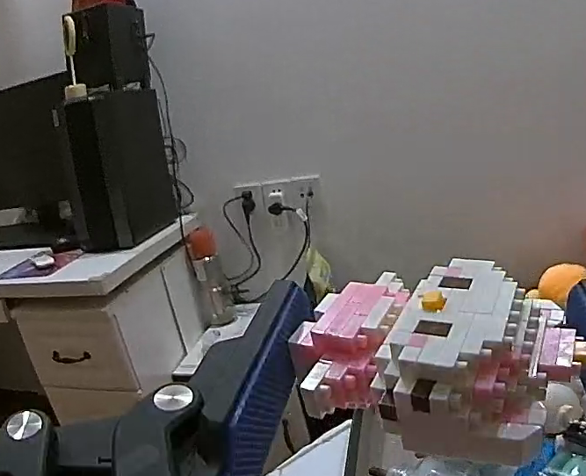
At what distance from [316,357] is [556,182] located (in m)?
1.40

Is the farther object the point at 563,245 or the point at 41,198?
the point at 41,198

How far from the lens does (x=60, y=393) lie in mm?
1181

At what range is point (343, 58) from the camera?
1354 millimetres

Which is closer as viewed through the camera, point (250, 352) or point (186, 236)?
point (250, 352)

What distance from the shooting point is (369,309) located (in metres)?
0.11

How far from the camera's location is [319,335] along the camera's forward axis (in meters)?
0.10

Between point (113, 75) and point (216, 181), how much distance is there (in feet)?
1.43

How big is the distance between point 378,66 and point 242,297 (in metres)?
0.75

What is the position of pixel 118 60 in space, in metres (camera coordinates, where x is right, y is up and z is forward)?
(-0.451, 0.413, 1.246)

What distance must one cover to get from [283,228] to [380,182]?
0.30 meters

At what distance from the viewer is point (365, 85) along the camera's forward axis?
136.0 centimetres

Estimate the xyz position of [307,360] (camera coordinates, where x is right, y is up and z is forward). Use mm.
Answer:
(2, -25, 109)

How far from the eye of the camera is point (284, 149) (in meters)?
1.46

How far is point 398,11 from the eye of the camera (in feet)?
4.23

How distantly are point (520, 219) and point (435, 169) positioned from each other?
273mm

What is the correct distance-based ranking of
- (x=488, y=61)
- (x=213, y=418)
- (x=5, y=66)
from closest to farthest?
1. (x=213, y=418)
2. (x=488, y=61)
3. (x=5, y=66)

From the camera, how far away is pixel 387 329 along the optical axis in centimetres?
10.4

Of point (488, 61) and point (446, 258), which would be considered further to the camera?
point (446, 258)

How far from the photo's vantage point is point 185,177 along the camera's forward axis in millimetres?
1546

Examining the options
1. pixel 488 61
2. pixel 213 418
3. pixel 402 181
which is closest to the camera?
pixel 213 418

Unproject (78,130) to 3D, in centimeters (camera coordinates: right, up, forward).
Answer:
(-52.0, 23.0, 120.4)
